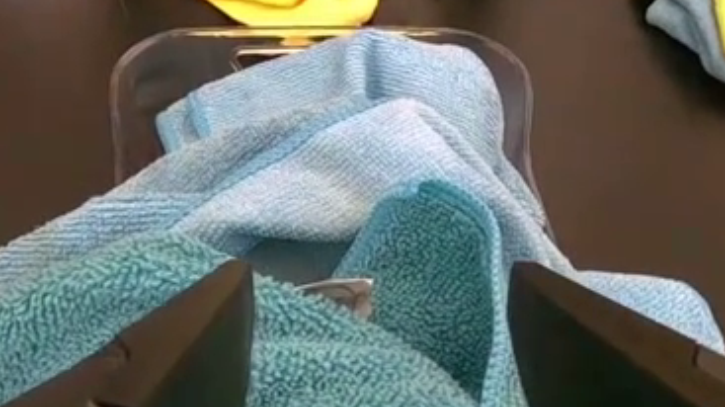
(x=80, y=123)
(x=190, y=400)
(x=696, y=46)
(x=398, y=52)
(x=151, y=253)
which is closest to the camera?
(x=190, y=400)

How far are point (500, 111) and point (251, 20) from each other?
218 millimetres

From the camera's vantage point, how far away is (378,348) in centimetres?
15.1

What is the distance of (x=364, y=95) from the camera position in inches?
9.32

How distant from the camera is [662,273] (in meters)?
0.350

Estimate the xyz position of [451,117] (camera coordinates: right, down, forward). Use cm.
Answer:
(3.3, -3.2, 24.0)

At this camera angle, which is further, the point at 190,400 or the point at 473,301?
the point at 473,301

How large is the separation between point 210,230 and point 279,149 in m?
0.039

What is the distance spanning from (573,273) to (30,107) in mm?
309

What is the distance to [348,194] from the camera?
0.619 feet

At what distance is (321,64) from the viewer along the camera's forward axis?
0.250 metres

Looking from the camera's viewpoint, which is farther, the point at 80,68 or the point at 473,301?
the point at 80,68

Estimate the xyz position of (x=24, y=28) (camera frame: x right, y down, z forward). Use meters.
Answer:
(-0.217, -0.112, 0.394)

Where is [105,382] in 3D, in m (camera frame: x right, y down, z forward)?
(-0.026, 0.018, 0.063)

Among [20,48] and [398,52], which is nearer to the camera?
[398,52]

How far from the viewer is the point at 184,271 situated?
150 millimetres

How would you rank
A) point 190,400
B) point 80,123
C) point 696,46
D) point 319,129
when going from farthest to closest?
point 696,46 → point 80,123 → point 319,129 → point 190,400

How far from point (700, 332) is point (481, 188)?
10.8 cm

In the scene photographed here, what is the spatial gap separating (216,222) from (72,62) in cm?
27.0

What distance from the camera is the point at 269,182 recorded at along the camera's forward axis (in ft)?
0.611

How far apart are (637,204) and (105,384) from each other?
362mm

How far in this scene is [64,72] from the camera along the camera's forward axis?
0.378 meters

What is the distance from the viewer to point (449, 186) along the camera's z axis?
0.557 ft
